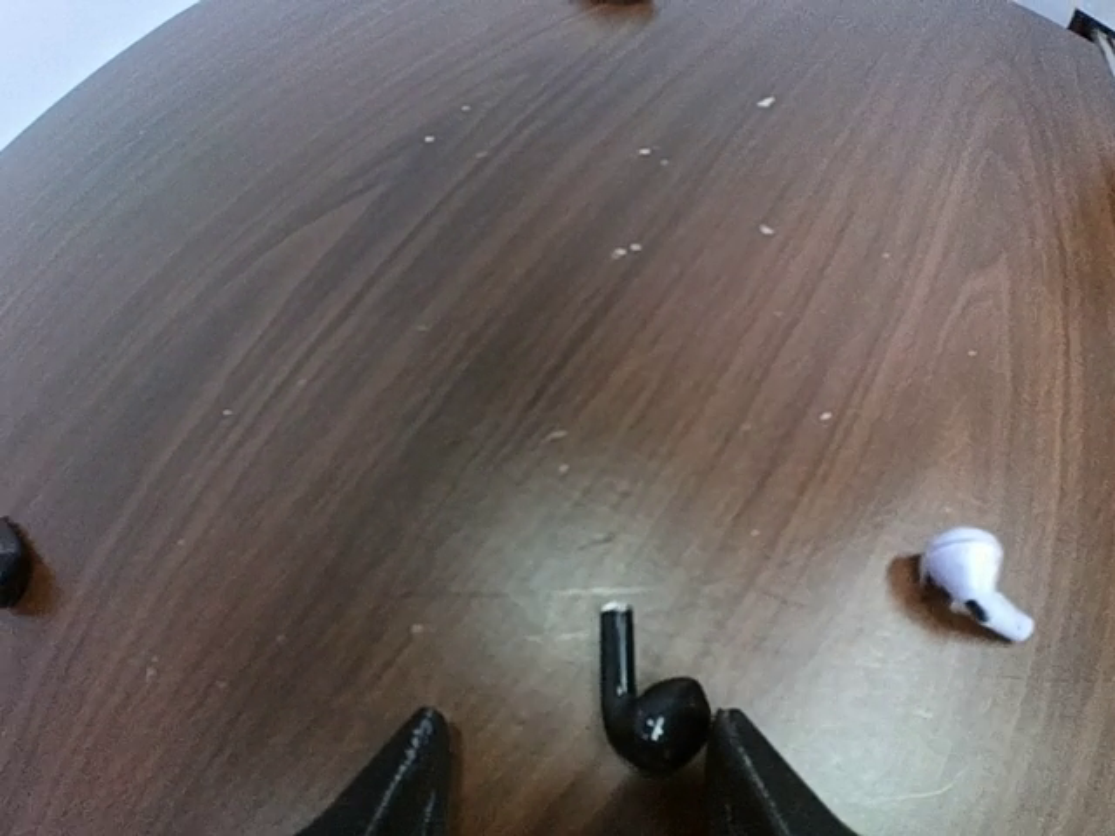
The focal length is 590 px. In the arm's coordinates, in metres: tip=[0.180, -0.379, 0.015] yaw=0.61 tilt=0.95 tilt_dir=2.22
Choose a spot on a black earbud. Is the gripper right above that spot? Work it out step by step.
Black earbud: at (655, 727)
Going straight down, the gripper lands at: (580, 740)
Gap right in the image: about 0.013 m
Gap up in the image: about 0.002 m
Image right, in the arm's axes = (cos(yaw), sin(yaw)) = (cos(0.61), sin(0.61)) = (0.820, 0.573)
Image up, in the arm's axes = (-sin(yaw), cos(yaw)) = (-0.573, 0.820)
Move = gap right * image right + gap up * image up = 0.013 * (0.820, 0.573) + 0.002 * (-0.573, 0.820) = (0.010, 0.009) m
Target = tip + move = (0.180, -0.379) + (0.010, 0.009) = (0.190, -0.370) m
Distance to move = sqrt(0.010^2 + 0.009^2) = 0.013 m
Lined up (within 0.02 m)? 0.013 < 0.02, so yes
